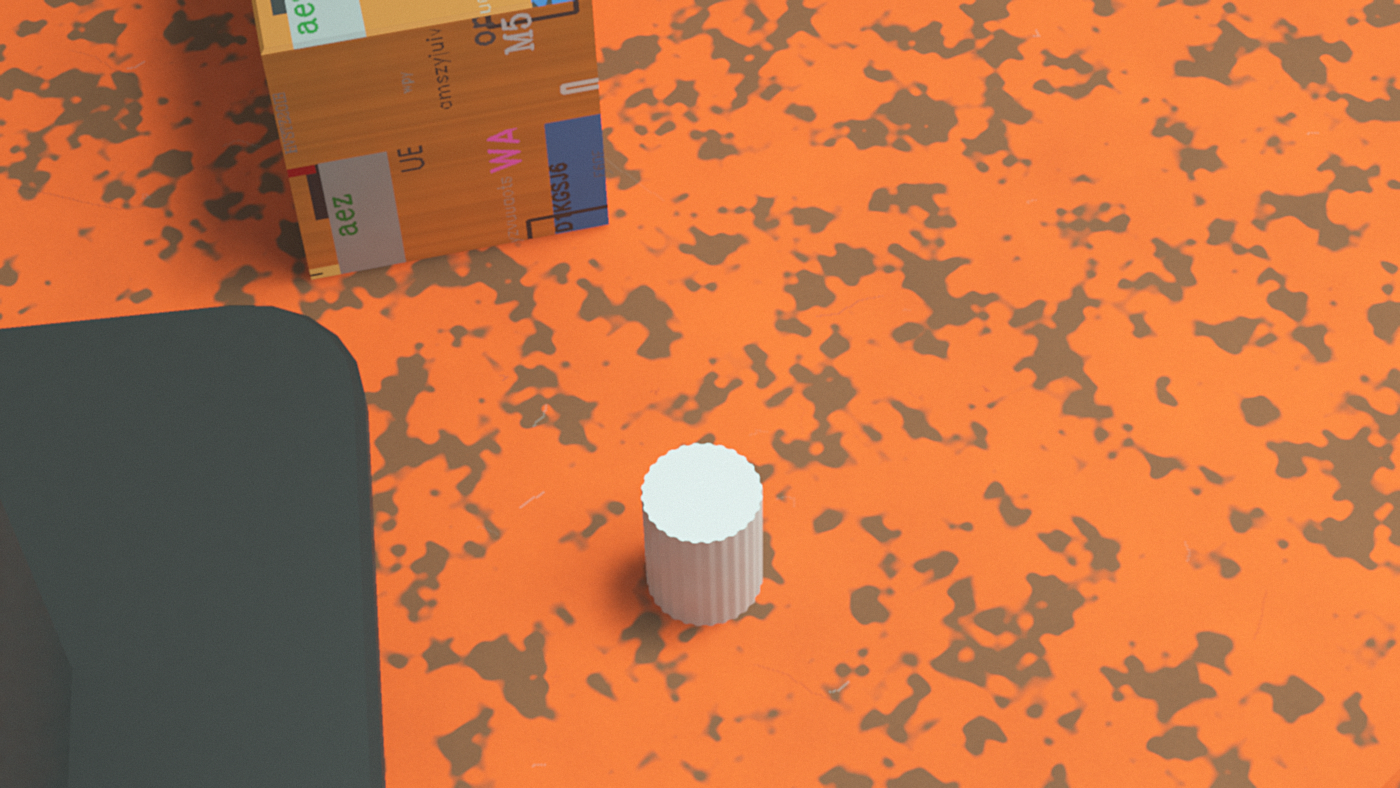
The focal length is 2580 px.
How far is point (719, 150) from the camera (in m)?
0.55
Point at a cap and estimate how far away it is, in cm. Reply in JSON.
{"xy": [703, 533], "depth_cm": 45.7}
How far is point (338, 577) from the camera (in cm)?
47.4
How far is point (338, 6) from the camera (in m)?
0.48
